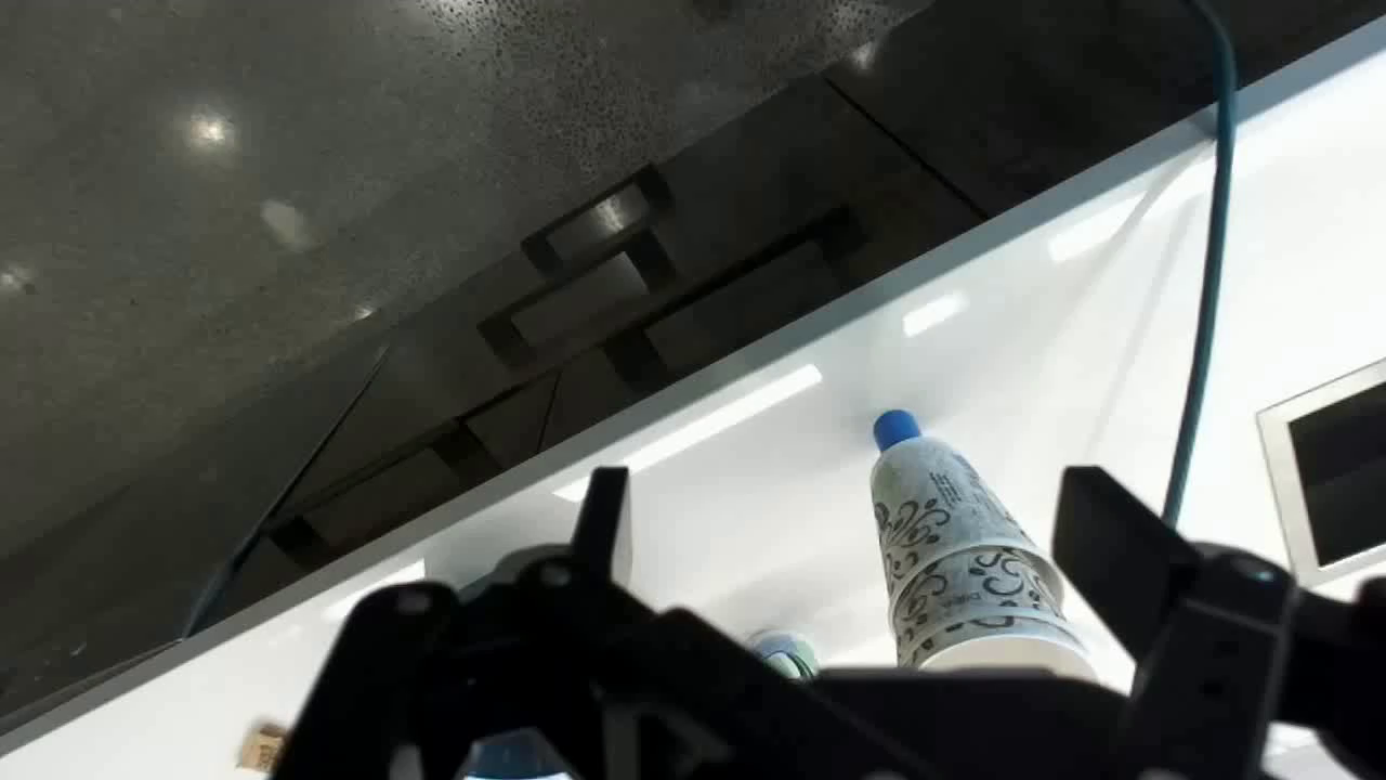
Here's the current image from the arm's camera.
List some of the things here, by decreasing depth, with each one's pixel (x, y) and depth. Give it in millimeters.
1. blue bottle cap: [892, 427], 514 mm
2. patterned paper cup: [931, 506], 408 mm
3. patterned paper cup: [982, 607], 340 mm

